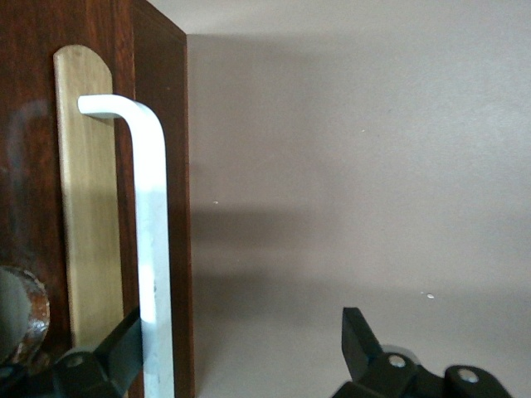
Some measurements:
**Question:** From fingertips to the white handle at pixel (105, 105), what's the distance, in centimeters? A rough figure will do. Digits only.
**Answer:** 12

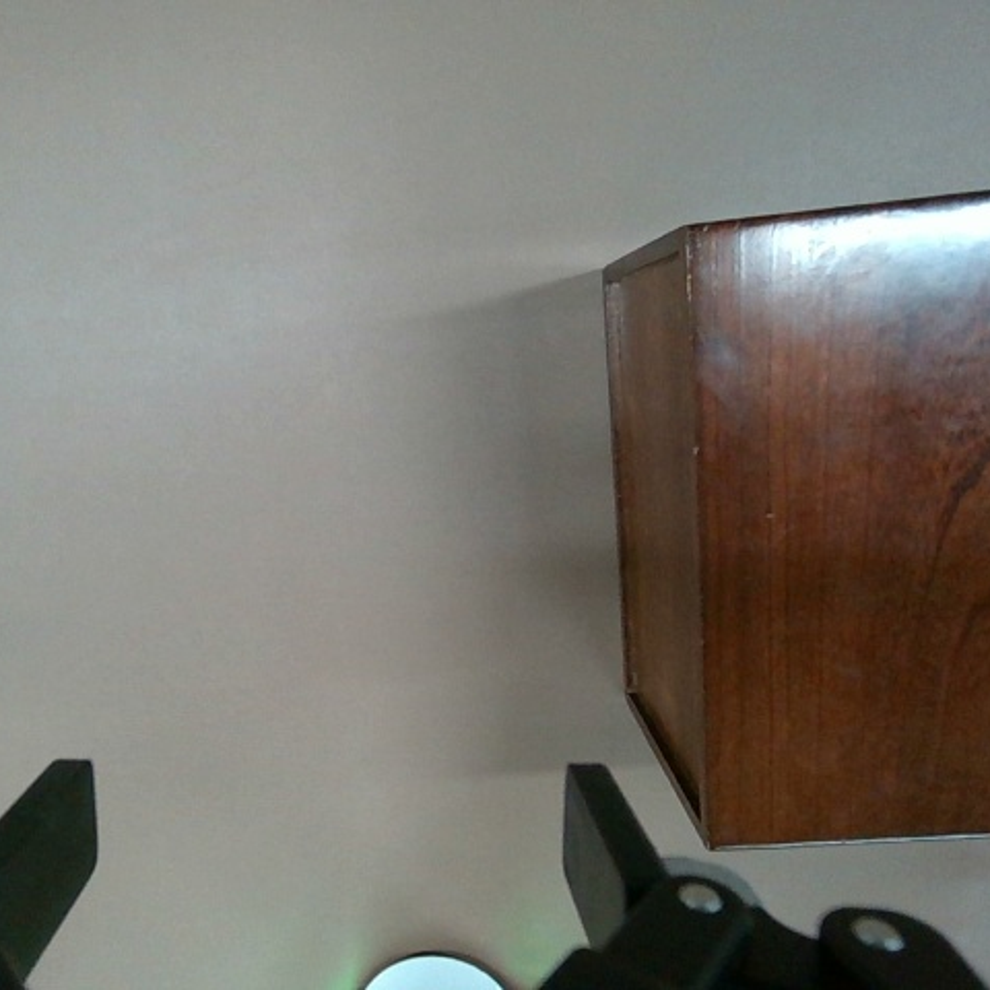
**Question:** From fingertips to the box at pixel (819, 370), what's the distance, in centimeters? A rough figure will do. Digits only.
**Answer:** 36

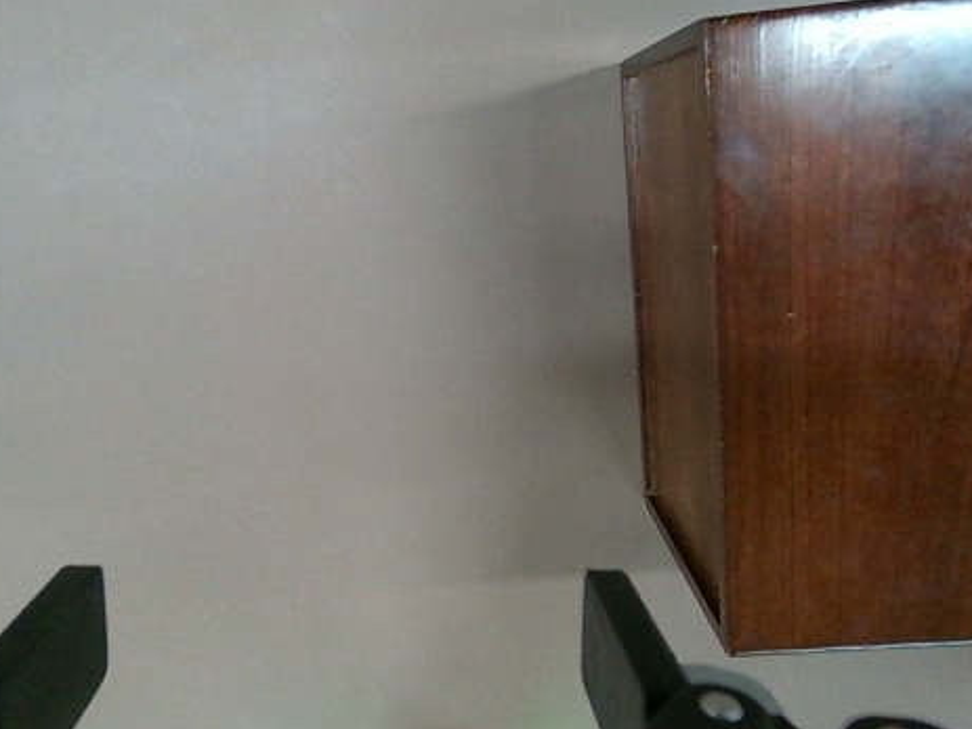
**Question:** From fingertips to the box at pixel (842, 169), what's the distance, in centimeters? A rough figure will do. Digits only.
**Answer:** 36

